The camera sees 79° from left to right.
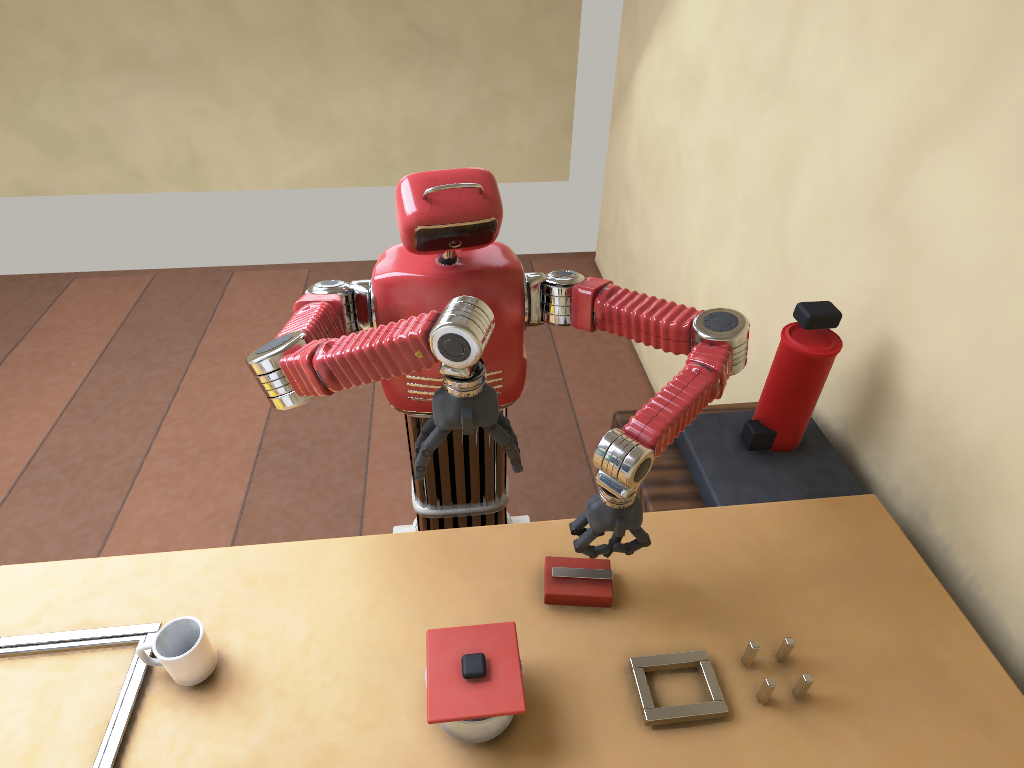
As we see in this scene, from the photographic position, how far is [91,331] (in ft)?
10.83

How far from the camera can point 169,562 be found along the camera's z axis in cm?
116.8

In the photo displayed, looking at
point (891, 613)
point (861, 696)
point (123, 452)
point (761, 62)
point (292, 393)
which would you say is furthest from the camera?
point (123, 452)

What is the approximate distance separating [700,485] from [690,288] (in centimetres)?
123.5

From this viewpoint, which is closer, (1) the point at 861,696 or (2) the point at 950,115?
(1) the point at 861,696

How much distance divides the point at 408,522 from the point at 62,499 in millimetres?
1357

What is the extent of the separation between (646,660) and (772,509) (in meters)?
0.46

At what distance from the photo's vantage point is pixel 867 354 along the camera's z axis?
1.45 m

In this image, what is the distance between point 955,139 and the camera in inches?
45.98

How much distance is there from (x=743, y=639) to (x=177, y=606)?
0.99 m

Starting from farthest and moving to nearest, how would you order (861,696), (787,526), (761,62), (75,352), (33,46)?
(33,46)
(75,352)
(761,62)
(787,526)
(861,696)

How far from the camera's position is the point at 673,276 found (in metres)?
2.65

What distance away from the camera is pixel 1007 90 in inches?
41.58

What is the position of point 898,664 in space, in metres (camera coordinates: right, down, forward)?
(0.644, 0.467, 1.036)

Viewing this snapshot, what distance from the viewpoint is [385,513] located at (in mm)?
2386

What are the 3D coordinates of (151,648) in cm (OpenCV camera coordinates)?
(-55.7, 40.8, 96.0)

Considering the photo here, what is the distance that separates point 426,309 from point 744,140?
1313mm

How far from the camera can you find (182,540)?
2.27 meters

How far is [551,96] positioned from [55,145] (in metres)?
3.62

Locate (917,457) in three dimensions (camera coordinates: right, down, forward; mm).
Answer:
(856, 155, 1312)

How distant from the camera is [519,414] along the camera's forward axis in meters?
2.84

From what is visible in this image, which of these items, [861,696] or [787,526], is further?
[787,526]

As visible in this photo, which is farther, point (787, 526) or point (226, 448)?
point (226, 448)
